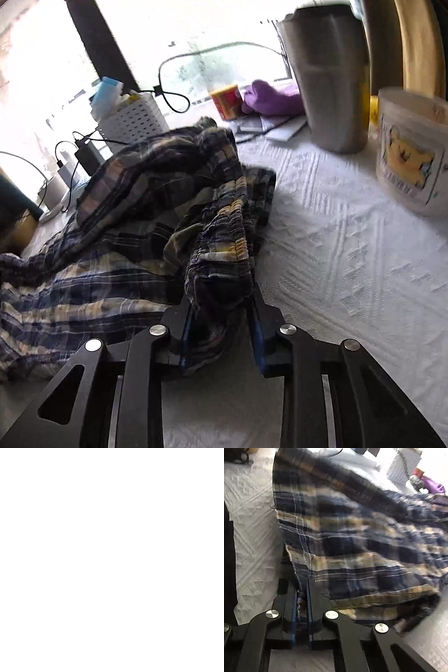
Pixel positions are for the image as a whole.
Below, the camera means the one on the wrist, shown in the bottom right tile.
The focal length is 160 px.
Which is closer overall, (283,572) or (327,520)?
(283,572)

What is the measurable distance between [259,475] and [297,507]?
11.5 centimetres

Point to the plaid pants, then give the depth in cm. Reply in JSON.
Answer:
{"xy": [355, 537], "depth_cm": 17.2}

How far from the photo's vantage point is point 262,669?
0.05 m

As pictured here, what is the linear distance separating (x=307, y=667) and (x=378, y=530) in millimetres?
171

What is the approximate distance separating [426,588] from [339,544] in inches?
4.64

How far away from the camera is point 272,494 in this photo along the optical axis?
0.633 ft

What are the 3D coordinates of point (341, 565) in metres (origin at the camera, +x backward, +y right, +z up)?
(-0.154, 0.006, -0.005)

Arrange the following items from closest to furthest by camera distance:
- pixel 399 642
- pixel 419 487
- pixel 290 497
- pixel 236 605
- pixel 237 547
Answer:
pixel 399 642 < pixel 236 605 < pixel 237 547 < pixel 290 497 < pixel 419 487

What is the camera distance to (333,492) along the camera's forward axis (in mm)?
197

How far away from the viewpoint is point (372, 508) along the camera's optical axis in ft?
0.73

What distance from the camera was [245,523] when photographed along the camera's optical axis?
0.15 metres

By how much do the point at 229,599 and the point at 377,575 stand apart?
0.452 feet

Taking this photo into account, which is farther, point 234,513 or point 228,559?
point 234,513

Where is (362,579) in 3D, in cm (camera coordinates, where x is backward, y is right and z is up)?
(-15.2, 2.6, -1.9)

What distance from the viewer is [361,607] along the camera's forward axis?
145mm

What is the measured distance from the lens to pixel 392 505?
0.773 ft

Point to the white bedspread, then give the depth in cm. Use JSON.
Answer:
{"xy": [251, 526], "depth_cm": 15.4}

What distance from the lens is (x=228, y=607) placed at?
10.1cm
